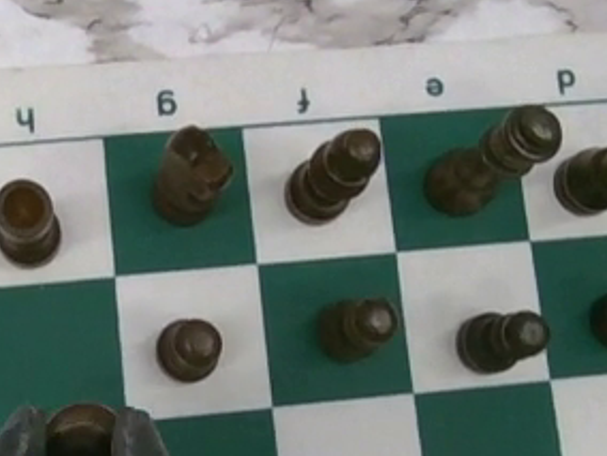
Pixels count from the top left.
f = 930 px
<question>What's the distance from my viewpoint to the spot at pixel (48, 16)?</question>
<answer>247 millimetres</answer>
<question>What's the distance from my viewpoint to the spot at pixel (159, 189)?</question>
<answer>230 millimetres</answer>
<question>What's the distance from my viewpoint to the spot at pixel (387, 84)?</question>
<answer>264 millimetres</answer>
